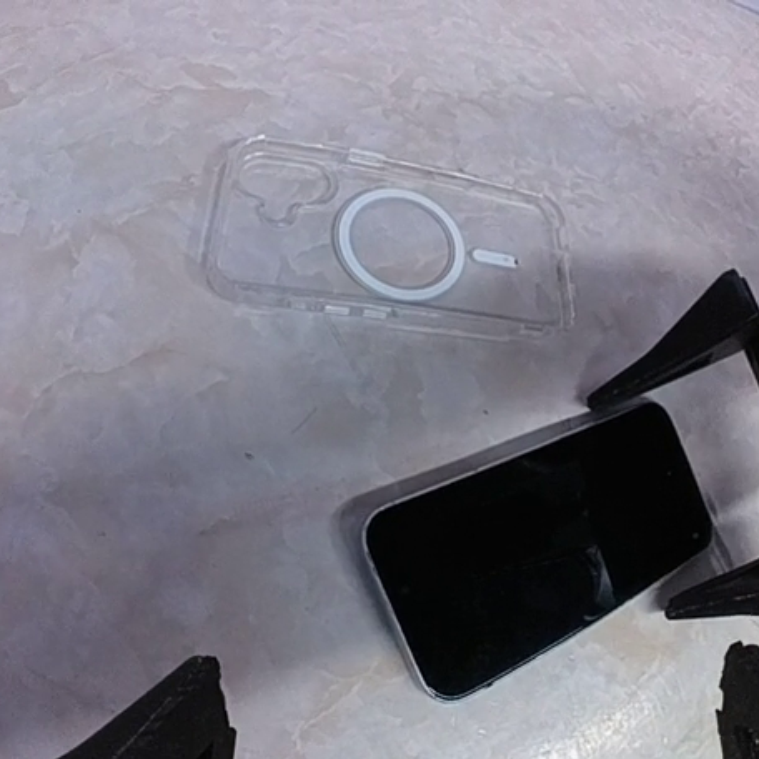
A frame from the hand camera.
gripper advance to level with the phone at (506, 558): 9.4 centimetres.
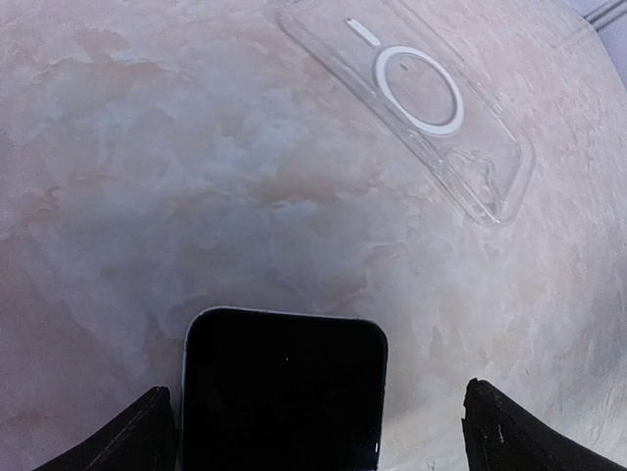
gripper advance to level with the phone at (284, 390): 1.0 centimetres.
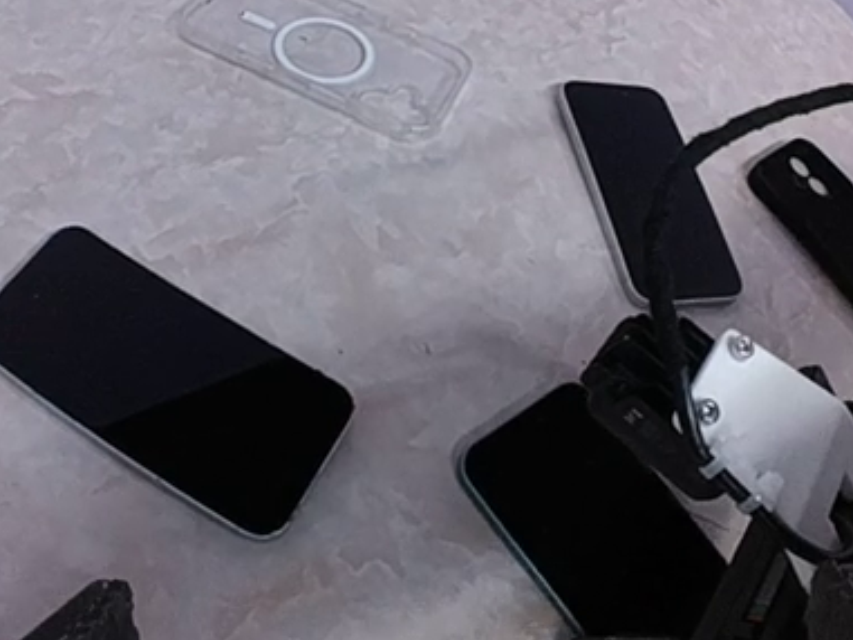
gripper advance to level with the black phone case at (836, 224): 34.6 centimetres.
